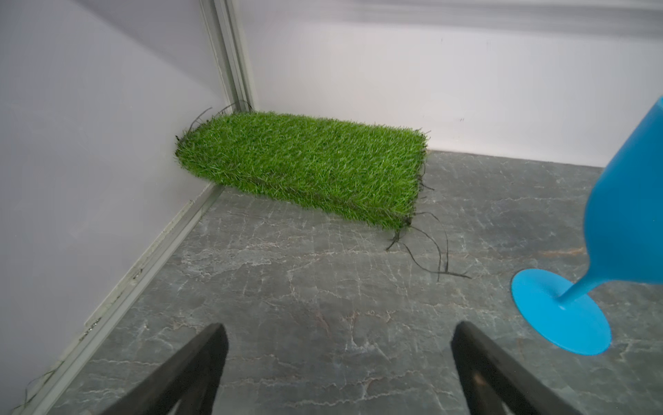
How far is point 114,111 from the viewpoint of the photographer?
0.819 feet

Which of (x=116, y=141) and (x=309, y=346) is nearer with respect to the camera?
(x=309, y=346)

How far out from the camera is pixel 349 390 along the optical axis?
0.567 feet

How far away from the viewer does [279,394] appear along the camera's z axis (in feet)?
0.561

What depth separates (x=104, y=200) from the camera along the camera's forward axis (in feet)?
0.813

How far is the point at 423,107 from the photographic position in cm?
41.1

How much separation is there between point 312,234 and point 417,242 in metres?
0.122

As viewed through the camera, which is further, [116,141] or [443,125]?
[443,125]

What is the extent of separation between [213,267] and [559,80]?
53.5cm

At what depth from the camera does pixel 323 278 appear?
23.6 cm

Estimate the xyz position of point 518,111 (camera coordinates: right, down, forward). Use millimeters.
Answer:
(306, -145, 386)

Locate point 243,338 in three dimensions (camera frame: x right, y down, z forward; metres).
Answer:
(-0.077, 0.106, 0.197)

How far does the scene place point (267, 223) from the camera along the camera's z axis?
28.7 cm

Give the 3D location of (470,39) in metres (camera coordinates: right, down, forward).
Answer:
(0.202, -0.230, 0.345)

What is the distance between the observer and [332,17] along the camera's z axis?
36.1 cm

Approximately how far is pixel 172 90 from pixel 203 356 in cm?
35.6

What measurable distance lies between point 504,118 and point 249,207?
17.12 inches

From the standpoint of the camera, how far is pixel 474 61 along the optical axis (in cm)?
36.0

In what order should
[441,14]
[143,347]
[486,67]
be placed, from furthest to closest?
[486,67] → [441,14] → [143,347]

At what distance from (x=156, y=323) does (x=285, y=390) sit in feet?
0.423

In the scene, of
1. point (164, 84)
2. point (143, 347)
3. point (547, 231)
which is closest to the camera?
point (143, 347)

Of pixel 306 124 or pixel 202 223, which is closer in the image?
pixel 202 223

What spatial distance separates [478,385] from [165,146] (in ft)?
1.272
